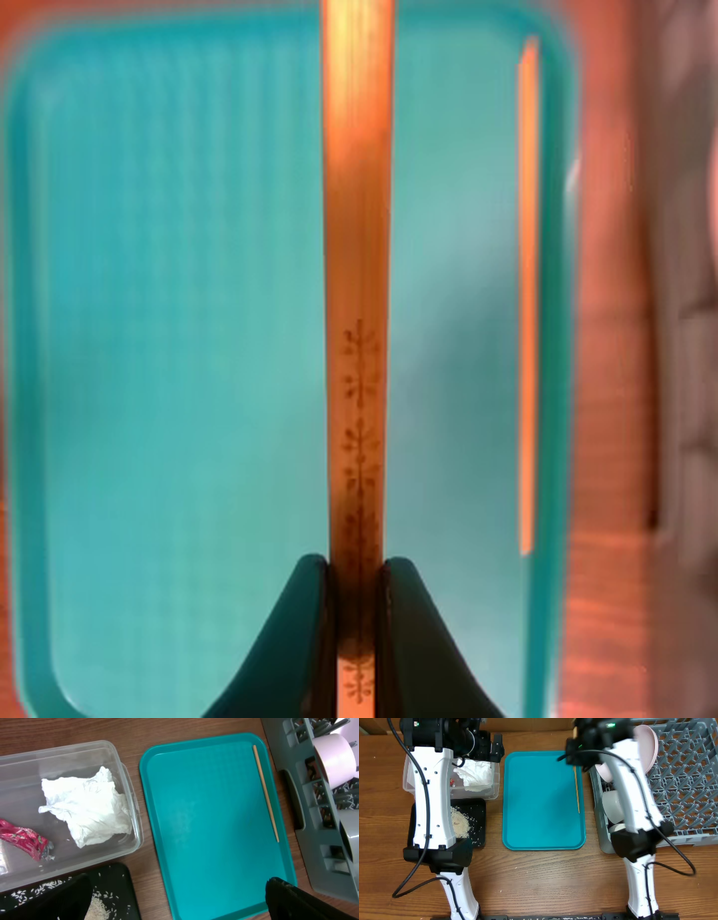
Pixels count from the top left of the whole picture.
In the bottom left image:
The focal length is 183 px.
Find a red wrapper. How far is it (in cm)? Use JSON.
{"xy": [25, 839], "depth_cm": 32.0}
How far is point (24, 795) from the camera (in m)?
0.352
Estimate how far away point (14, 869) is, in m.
0.341
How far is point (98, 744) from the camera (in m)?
0.284
